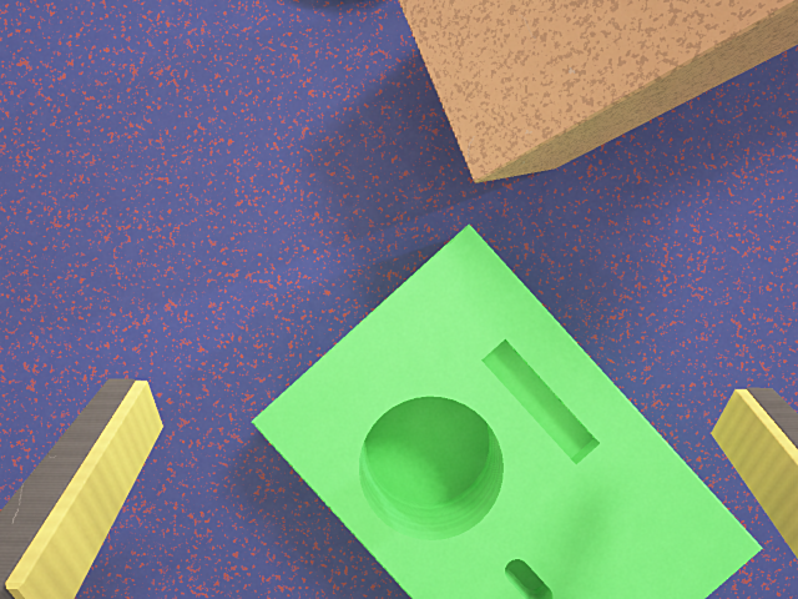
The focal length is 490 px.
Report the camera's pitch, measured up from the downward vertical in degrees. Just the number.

1

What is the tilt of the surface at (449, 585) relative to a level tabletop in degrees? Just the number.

0

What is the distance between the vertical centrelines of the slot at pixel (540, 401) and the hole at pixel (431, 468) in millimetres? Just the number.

31

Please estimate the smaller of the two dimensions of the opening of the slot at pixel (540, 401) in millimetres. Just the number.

8

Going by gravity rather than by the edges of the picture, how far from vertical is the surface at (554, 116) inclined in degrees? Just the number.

49

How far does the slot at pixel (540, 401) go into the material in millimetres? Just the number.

4

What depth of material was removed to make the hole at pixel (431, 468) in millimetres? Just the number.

21

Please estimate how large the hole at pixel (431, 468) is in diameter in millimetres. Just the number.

35

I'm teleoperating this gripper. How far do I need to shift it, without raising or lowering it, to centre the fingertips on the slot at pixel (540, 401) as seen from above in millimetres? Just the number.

27

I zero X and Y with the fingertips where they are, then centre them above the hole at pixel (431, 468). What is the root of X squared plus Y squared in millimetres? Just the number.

22

